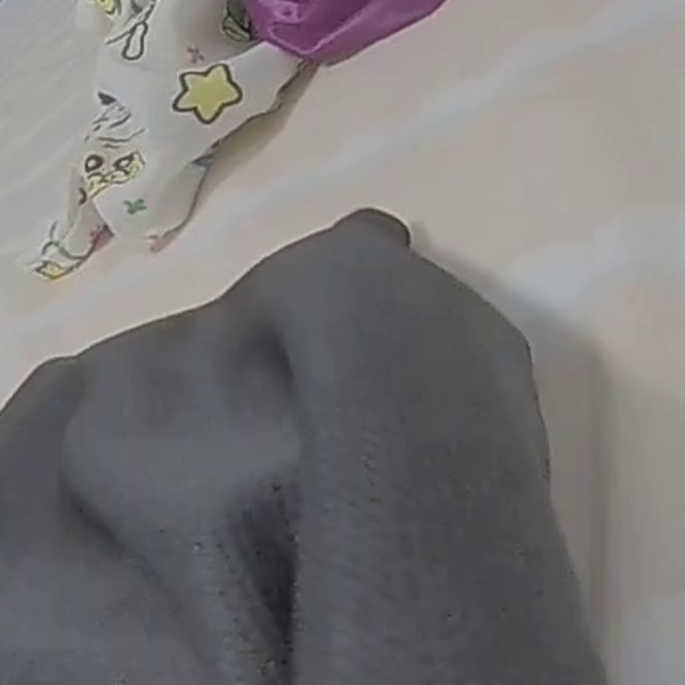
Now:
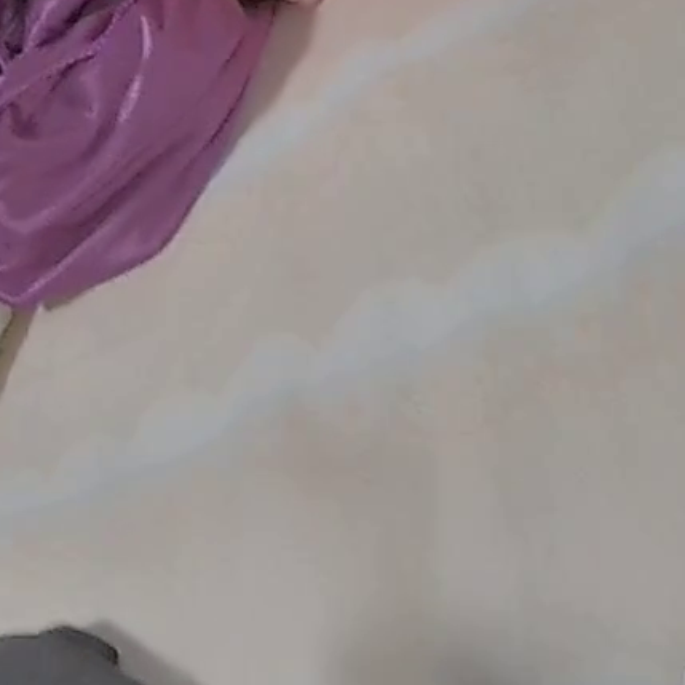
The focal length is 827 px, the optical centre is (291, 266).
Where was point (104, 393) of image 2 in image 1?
[380, 99]
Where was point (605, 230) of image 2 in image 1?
out of view
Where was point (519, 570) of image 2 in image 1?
out of view
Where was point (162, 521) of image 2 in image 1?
[432, 156]
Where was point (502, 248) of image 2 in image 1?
out of view
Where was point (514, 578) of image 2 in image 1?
out of view
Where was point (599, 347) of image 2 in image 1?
out of view
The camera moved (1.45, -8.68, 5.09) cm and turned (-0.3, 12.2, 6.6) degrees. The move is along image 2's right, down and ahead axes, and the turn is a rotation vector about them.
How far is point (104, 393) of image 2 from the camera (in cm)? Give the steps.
In image 1: (380, 99)
Lens distortion: small
Corrected for the turn = (380, 99) rotated by (0.3, -12.2, -6.6) degrees = (183, 95)
Disparity in y = 95 - 393 = -298 px
Pixels from centre = 95 - 266 = -171 px
Depth = (focal length * move down - pixels from centre * move ahead) / disparity = (827 * (-8.68) - (-171) * 5.09) / (-298) = (-7178.36 - (-870.39)) / (-298) = -6307.97 / (-298) = 21.2 cm
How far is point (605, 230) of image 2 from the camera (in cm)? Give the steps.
In image 1: out of view, so can't triangulate
Depth ~ 14.1 cm
